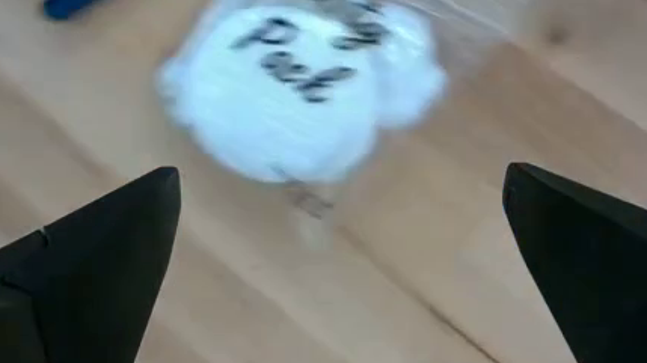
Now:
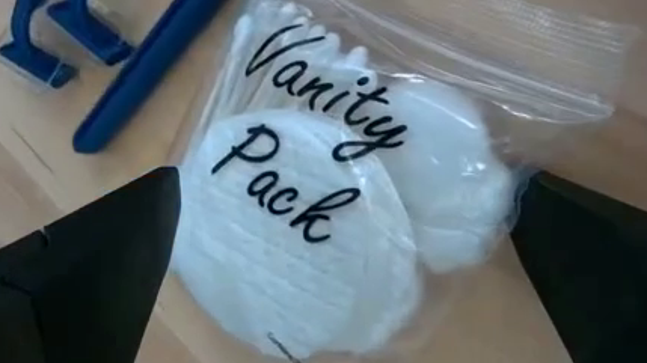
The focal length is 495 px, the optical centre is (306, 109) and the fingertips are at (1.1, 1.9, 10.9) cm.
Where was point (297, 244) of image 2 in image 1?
[299, 103]
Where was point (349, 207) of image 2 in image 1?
[345, 80]
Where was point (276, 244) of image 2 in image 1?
[281, 102]
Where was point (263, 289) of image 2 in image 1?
[267, 133]
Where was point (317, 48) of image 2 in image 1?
out of view
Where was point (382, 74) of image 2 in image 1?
out of view
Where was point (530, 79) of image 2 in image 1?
[467, 10]
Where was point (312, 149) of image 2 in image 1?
[319, 39]
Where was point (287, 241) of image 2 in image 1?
[291, 101]
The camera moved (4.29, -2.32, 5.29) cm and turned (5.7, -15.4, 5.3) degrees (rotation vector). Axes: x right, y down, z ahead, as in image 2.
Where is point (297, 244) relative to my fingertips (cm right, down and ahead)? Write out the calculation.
Match in image 1: (299, 103)
Lens distortion: small
Corrected for the turn = (299, 103) rotated by (-5.7, 15.4, -5.3) degrees = (437, 148)
Shift in x = 437 - 297 = 140 px
Pixels from centre = 437 - 306 = 131 px
Depth = (focal length * move right - pixels from centre * move ahead) / shift = (495 * 4.29 - 131 * 5.29) / 140 = (2123.55 - 692.99) / 140 = 1430.56 / 140 = 10.2 cm
Right of the camera = (x - centre x) * depth / focal length = (297 - 306) * 10.2 / 495 = -0.2 cm
Down from the camera = (y - centre y) * depth / focal length = (244 - 109) * 10.2 / 495 = 2.8 cm
From the fingertips = (right, down, depth) - fingertips = (-0.2, 2.8, 10.2) - (1.1, 1.9, 10.9) = (-1.3, 0.9, -0.7) cm
Is that point where the fingertips would close? yes
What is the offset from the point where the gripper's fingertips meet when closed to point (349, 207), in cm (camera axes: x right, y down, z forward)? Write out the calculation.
Match in image 1: (345, 80)
Lens distortion: small
Corrected for the turn = (345, 80) rotated by (-5.7, 15.4, -5.3) degrees = (484, 119)
Shift in x = 484 - 349 = 135 px
Pixels from centre = 484 - 306 = 178 px
Depth = (focal length * move right - pixels from centre * move ahead) / shift = (495 * 4.29 - 178 * 5.29) / 135 = (2123.55 - 941.62) / 135 = 1181.93 / 135 = 8.8 cm
Right of the camera = (x - centre x) * depth / focal length = (349 - 306) * 8.8 / 495 = 0.8 cm
Down from the camera = (y - centre y) * depth / focal length = (207 - 109) * 8.8 / 495 = 1.7 cm
From the fingertips = (right, down, depth) - fingertips = (0.8, 1.7, 8.8) - (1.1, 1.9, 10.9) = (-0.3, -0.2, -2.1) cm
Is that point where the fingertips would close? yes
